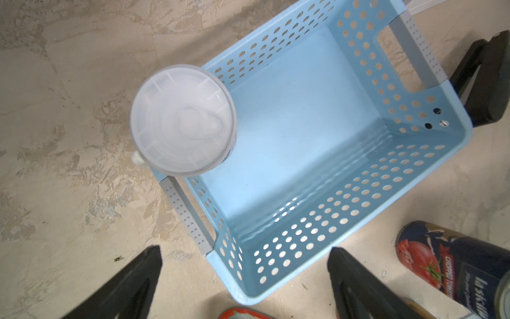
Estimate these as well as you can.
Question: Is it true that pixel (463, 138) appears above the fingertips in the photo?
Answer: Yes

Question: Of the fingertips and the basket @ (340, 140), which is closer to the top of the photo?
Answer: The basket @ (340, 140)

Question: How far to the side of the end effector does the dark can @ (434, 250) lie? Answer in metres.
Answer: 0.245 metres right

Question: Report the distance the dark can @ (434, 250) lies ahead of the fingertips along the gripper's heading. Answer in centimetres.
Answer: 9.2 centimetres

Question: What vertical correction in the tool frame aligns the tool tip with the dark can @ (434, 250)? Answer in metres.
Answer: 0.121 metres down

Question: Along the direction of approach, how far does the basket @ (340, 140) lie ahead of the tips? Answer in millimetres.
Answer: 181 millimetres

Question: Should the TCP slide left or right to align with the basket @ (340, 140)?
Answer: Right

